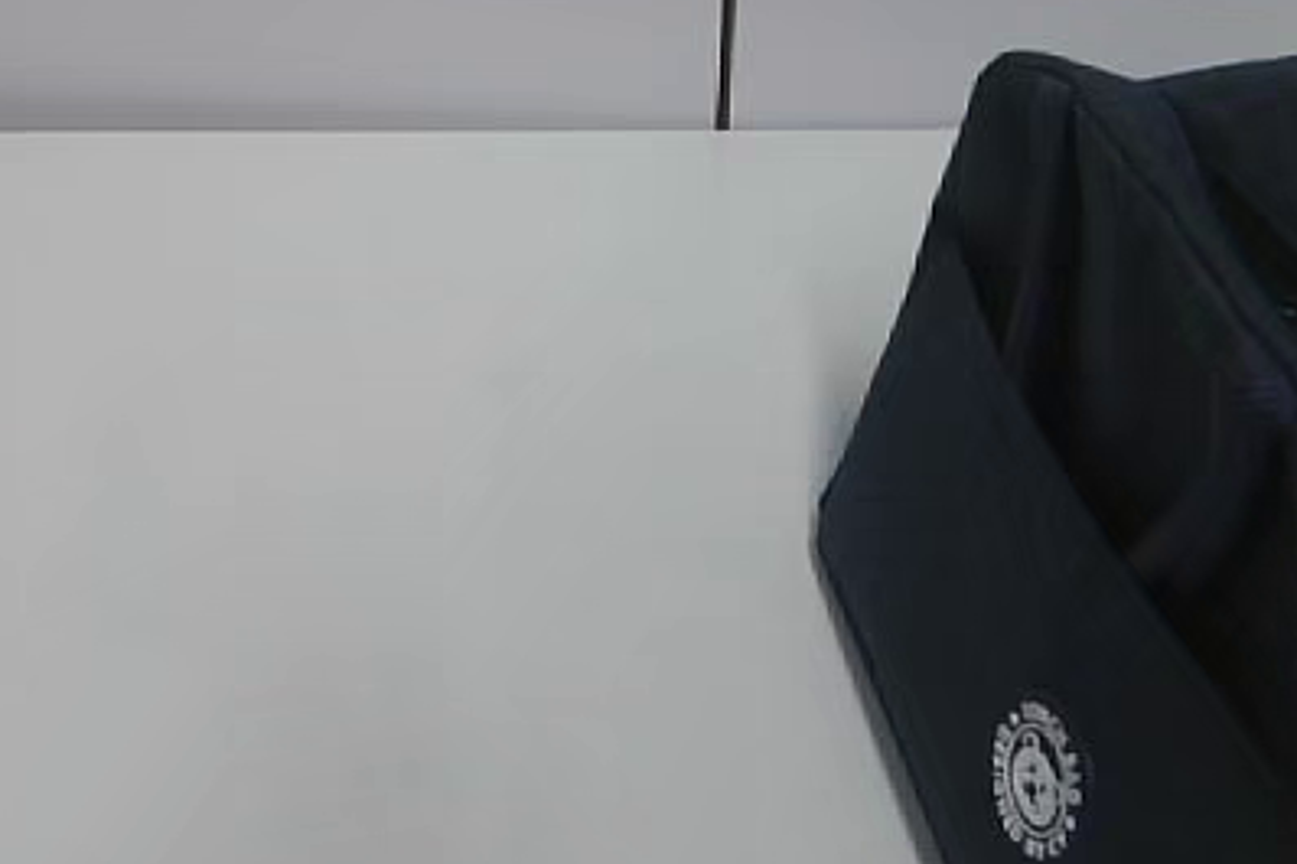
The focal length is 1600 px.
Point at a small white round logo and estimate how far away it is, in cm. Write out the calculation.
Location: (1037, 790)
Edge pixels: (1027, 702), (1046, 854)
Size in the image = √((1046 − 1027)² + (854 − 702)²) = 153 px
True size ≈ 3.7 cm
Depth = focal length × true size ÷ size in the image = 1600 × 3.7 ÷ 153 = 38.7 cm
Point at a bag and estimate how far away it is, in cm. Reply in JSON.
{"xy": [1256, 520], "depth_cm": 33.3}
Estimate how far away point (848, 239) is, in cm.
68.9
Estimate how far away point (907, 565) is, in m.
0.477
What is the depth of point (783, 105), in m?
0.772
